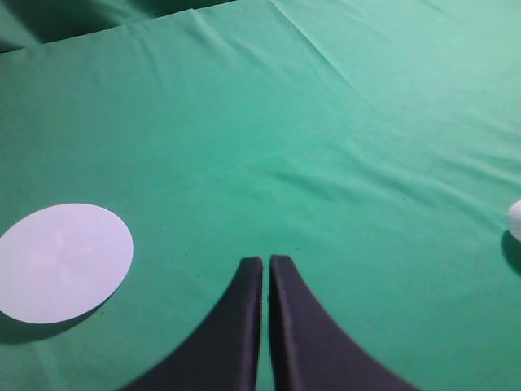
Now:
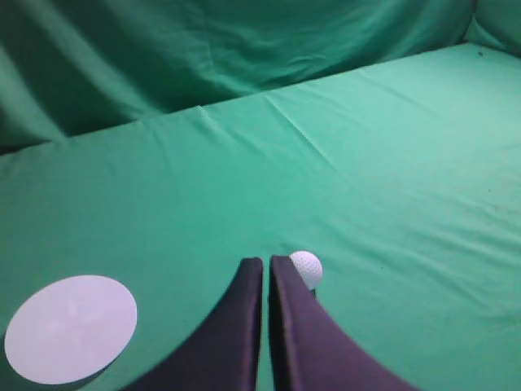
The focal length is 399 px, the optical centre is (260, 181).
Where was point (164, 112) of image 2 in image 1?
[151, 16]
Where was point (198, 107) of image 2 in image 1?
[190, 10]
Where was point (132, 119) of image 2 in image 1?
[116, 23]
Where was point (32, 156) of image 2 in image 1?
[3, 66]
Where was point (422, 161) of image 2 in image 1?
[450, 78]
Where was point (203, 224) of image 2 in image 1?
[203, 148]
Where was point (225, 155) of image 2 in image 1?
[225, 68]
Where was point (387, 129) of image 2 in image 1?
[410, 39]
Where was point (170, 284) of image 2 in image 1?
[168, 215]
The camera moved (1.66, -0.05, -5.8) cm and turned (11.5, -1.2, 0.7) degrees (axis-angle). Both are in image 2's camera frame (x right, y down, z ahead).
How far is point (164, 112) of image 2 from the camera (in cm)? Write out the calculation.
Same point in image 1: (151, 16)
Lens distortion: small
Without the rotation = (151, 16) rotated by (-11.5, 1.2, -0.7) degrees = (165, 105)
Shift in y = 105 − 112 = -7 px, too small to triangulate
Depth by eye ≈ 77.9 cm
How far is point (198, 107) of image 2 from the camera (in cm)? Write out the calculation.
Same point in image 1: (190, 10)
Lens distortion: small
Without the rotation = (190, 10) rotated by (-11.5, 1.2, -0.7) degrees = (201, 100)
Shift in y = 100 − 107 = -7 px, too small to triangulate
Depth by eye ≈ 78.1 cm
